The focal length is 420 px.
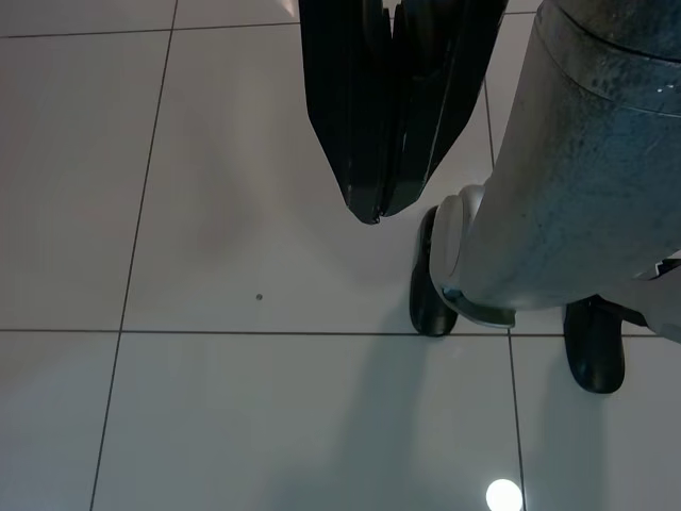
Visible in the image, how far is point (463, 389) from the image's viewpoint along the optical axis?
59.6 cm

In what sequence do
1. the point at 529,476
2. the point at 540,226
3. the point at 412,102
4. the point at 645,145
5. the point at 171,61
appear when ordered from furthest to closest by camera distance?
the point at 171,61, the point at 529,476, the point at 540,226, the point at 645,145, the point at 412,102

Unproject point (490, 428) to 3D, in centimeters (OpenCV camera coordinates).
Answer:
(20.7, 23.0, 58.3)

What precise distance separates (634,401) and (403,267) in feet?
1.23

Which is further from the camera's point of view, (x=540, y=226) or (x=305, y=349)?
(x=305, y=349)

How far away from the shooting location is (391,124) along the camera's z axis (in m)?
0.07

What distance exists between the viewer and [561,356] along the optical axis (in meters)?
0.60

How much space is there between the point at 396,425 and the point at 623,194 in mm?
523

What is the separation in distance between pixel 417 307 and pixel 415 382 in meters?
0.11

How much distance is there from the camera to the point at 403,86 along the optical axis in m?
0.07

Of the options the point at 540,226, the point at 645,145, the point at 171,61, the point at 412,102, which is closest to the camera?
the point at 412,102

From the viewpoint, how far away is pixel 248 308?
2.132 ft

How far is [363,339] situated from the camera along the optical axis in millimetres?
622

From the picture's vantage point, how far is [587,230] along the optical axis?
149 mm

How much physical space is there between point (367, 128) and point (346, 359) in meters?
0.57

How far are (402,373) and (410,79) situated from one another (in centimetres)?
57.6

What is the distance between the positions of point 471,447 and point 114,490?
1.672 ft

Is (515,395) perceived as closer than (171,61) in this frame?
Yes

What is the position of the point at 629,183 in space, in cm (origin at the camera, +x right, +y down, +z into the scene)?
(8.6, -2.3, 12.4)

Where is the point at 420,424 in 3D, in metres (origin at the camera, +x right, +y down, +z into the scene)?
(0.112, 0.226, 0.588)

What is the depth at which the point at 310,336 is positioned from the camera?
2.062ft

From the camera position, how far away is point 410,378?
0.60 metres

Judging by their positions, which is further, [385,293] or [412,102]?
[385,293]
